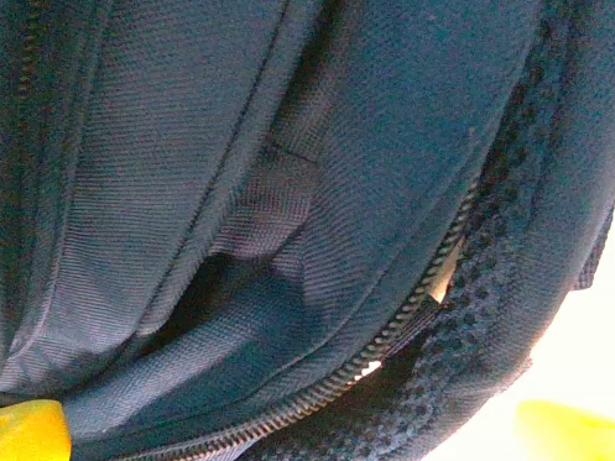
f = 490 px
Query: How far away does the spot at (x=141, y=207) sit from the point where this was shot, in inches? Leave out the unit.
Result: 3.5
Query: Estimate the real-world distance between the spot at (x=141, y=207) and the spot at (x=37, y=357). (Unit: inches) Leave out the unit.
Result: 1.9
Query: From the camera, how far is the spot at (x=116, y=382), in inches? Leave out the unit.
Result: 4.2
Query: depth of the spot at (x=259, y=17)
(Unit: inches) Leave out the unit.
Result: 3.1
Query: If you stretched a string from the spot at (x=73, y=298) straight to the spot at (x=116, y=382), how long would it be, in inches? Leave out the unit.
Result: 0.9
